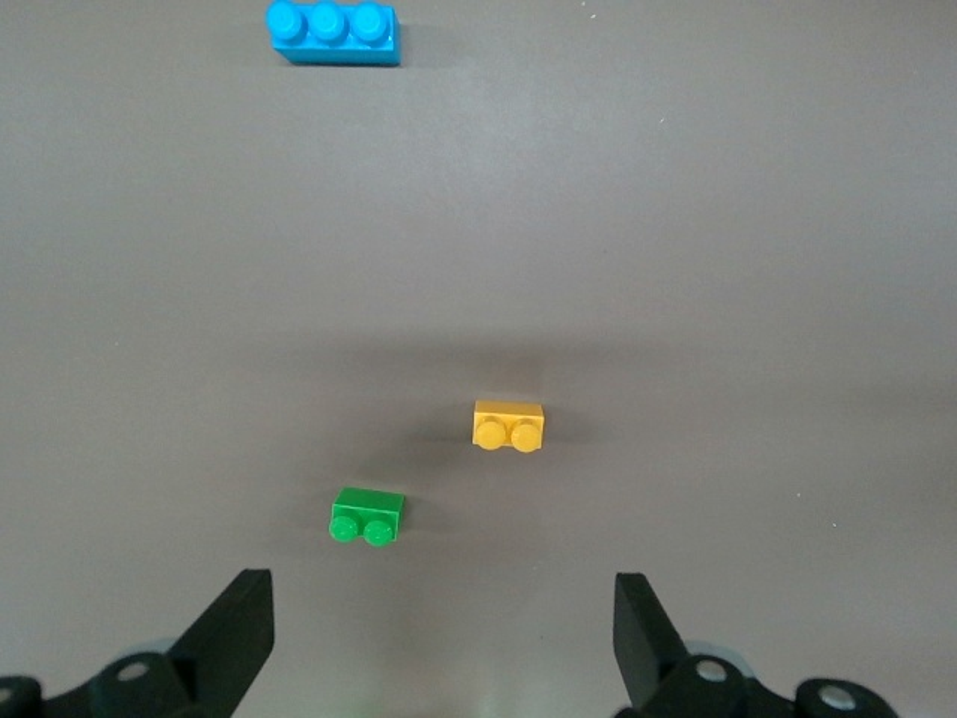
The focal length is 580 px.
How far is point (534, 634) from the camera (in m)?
0.618
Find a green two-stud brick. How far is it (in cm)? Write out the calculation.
Position in the image: (370, 515)
Opposite edges: (333, 512), (399, 522)
Size in pixels = √((399 - 333)² + (522 - 512)²) = 67 px
Physical size ≈ 6.3 cm
Depth = focal length · physical size / size in pixels = 580 · 6.3 / 67 = 54.5 cm
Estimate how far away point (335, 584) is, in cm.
60.4
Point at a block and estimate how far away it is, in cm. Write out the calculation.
Position in the image: (314, 33)
Opposite edges: (269, 31), (399, 34)
Size in pixels = √((399 - 269)² + (34 - 31)²) = 130 px
Physical size ≈ 9.8 cm
Depth = focal length · physical size / size in pixels = 580 · 9.8 / 130 = 43.7 cm
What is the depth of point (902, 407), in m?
0.555
